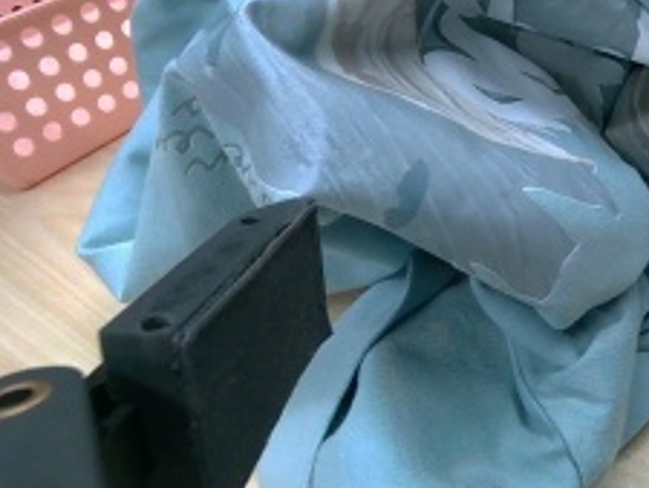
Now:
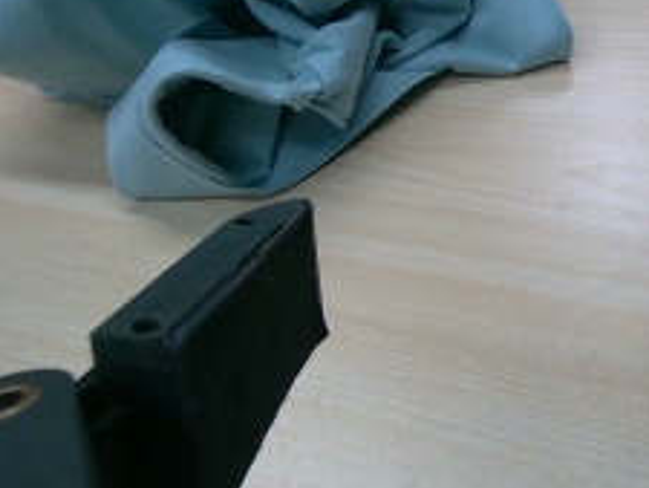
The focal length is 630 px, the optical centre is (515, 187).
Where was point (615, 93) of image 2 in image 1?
out of view
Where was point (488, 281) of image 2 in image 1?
out of view
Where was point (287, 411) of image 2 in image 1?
out of view
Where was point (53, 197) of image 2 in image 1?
hidden
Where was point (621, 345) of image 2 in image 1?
out of view
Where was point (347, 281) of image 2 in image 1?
out of view
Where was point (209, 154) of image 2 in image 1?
hidden
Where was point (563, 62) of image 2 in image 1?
out of view
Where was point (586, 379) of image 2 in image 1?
out of view
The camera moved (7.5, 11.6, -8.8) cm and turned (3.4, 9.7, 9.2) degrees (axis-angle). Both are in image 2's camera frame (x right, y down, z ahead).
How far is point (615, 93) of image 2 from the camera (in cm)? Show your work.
In image 1: out of view, so can't triangulate
Depth ≈ 29.0 cm
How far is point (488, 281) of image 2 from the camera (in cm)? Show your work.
In image 1: out of view, so can't triangulate
Depth ≈ 20.5 cm
